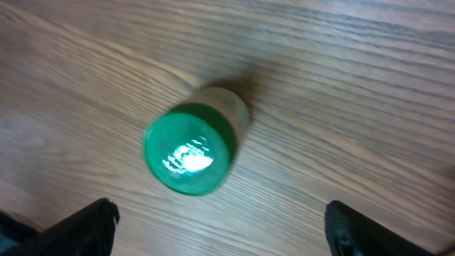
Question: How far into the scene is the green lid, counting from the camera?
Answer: Approximately 5.9 inches.

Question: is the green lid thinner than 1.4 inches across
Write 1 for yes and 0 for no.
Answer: 0

